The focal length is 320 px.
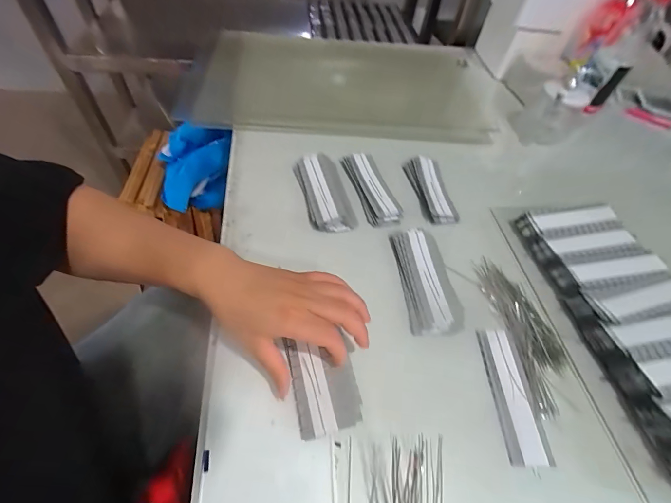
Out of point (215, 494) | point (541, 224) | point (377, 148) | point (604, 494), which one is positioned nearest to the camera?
point (215, 494)

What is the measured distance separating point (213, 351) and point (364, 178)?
0.304m

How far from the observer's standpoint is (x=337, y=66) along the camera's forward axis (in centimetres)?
70.5

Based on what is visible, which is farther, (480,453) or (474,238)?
(474,238)

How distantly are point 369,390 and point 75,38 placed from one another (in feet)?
4.111

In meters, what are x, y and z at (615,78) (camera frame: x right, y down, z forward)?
(0.481, -0.298, 0.553)

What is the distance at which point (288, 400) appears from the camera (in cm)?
29.9

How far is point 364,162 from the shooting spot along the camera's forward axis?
49.2 centimetres

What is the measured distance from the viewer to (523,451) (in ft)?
0.960

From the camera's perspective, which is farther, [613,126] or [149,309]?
[613,126]

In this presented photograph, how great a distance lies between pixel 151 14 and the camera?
126.7 centimetres

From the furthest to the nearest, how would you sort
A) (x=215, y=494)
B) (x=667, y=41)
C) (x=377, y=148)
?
(x=667, y=41) > (x=377, y=148) > (x=215, y=494)

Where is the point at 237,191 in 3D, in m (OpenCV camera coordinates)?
(-0.137, -0.084, 0.452)

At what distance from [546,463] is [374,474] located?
0.154m

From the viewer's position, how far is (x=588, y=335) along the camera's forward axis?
1.188ft

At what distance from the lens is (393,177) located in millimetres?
544

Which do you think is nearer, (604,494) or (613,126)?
(604,494)

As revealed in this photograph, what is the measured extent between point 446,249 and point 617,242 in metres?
0.220

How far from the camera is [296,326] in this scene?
26.3 centimetres

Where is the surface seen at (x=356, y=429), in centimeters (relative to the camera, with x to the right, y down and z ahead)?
(1.9, 16.1, 29.0)

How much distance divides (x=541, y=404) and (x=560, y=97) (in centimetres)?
48.0

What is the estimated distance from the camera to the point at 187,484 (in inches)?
18.42

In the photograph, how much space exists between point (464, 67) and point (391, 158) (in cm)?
40.5
